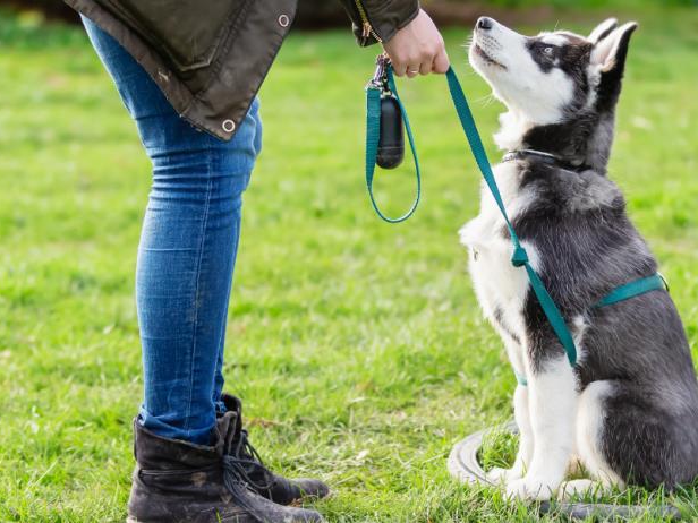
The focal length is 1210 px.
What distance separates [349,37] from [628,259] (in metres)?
12.2

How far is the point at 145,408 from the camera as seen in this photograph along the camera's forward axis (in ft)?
9.79

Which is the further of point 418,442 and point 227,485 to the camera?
point 418,442

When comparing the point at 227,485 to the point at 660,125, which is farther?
the point at 660,125

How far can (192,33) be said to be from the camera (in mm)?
2560

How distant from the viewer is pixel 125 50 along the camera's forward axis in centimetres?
271

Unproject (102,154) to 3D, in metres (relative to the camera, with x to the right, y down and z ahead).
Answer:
(-1.78, -0.78, 8.88)

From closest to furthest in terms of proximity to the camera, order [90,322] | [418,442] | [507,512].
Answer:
1. [507,512]
2. [418,442]
3. [90,322]

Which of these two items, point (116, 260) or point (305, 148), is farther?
point (305, 148)

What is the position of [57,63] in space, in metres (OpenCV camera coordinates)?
(-2.99, -2.03, 12.64)

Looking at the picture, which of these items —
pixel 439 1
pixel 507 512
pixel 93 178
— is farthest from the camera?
pixel 439 1

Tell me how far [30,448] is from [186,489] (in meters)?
0.99

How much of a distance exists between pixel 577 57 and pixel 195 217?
3.81ft

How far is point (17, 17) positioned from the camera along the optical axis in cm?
1533

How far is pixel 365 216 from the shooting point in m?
7.17

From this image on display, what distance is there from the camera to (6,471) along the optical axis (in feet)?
11.8

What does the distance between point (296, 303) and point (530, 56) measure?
95.5 inches

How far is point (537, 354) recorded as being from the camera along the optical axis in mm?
3029

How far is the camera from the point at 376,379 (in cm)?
429

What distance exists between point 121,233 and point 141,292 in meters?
4.13

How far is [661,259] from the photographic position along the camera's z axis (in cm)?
590

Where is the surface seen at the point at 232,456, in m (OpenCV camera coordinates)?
(-0.30, 0.50, 3.15)

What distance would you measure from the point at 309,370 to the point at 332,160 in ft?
14.2
